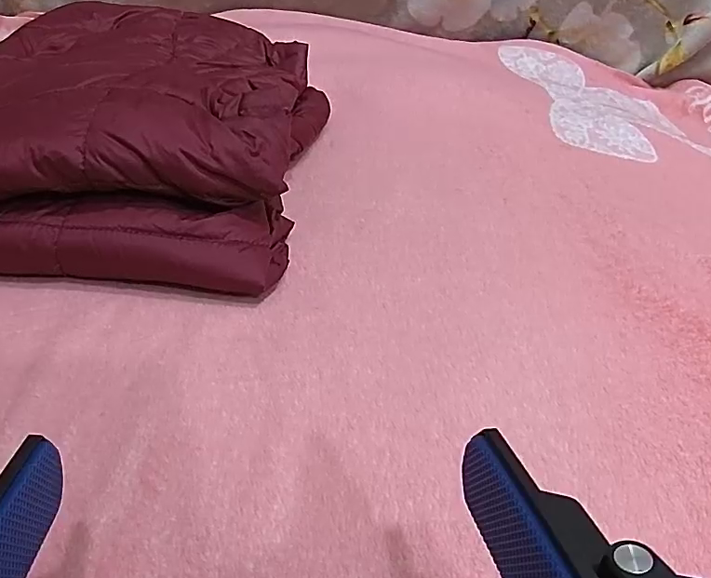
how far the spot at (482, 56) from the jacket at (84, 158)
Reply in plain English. The vector from the spot at (482, 56) to the jacket at (84, 158) has a length of 21.0 inches.
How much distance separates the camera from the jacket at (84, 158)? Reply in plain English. From where the picture was taken, the jacket at (84, 158) is about 8.7 inches away.
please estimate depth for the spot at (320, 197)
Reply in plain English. The camera is separated from the spot at (320, 197) by 12.9 inches.
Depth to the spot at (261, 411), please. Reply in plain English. The estimated depth of the spot at (261, 411) from the camera is 7.6 inches.
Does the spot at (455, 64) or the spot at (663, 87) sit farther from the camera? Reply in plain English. From the camera's viewpoint, the farther of the spot at (455, 64) and the spot at (663, 87) is the spot at (663, 87).
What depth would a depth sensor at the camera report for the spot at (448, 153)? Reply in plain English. The camera sees the spot at (448, 153) at a depth of 16.0 inches.
